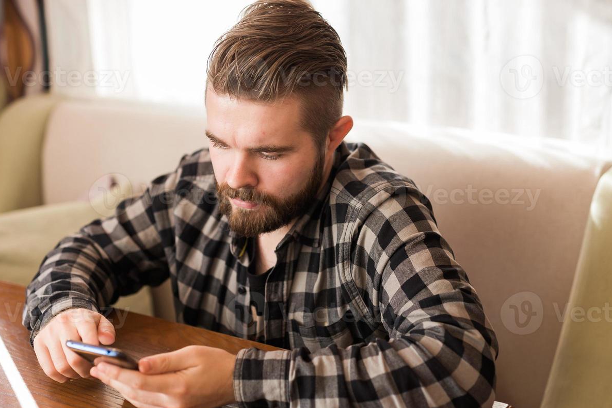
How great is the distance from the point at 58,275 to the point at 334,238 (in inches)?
19.7

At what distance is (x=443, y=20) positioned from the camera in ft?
5.50

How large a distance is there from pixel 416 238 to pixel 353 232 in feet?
0.43

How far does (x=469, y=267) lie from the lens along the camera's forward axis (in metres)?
1.52

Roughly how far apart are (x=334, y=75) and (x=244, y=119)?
0.19 meters

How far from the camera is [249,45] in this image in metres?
1.14

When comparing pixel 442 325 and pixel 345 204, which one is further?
pixel 345 204

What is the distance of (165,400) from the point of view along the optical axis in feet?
2.90

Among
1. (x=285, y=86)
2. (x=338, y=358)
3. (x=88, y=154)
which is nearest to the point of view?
(x=338, y=358)

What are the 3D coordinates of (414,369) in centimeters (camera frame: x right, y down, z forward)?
(14, 22, 91)

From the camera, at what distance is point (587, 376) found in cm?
118

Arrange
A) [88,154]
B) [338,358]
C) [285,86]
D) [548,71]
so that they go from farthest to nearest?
[88,154], [548,71], [285,86], [338,358]

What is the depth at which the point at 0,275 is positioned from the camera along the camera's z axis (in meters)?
1.82

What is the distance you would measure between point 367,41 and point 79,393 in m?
1.18

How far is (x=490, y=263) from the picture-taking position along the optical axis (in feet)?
4.89

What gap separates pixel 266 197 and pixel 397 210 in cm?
22

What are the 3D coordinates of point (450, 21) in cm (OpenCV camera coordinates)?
(34, -43, 167)

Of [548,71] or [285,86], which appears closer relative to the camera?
[285,86]

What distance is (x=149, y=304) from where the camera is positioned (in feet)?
6.01

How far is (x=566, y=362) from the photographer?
121 cm

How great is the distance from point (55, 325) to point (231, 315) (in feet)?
1.30

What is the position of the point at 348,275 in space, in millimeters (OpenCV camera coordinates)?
(72, 123, 1194)

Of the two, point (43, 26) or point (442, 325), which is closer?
point (442, 325)
